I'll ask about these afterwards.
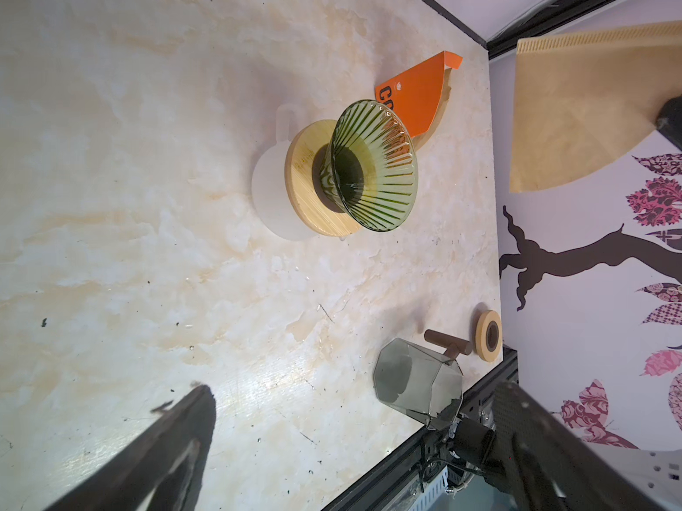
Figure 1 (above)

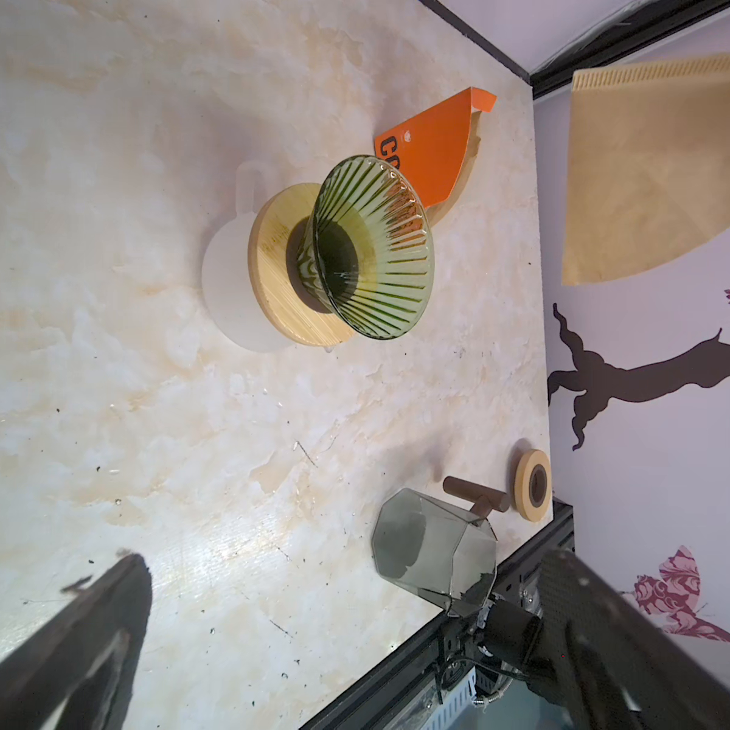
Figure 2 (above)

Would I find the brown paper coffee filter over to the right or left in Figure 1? right
